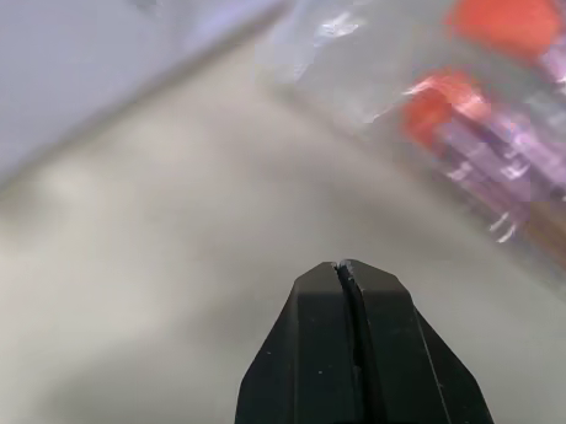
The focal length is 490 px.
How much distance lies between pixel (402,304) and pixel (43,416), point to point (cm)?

8.4 cm

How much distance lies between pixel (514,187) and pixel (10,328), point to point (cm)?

14.8 cm

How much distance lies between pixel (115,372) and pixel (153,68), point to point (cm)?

8.2 cm

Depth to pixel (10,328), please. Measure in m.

0.115 m

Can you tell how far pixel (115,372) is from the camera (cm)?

11.1 cm

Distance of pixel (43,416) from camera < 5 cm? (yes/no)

no

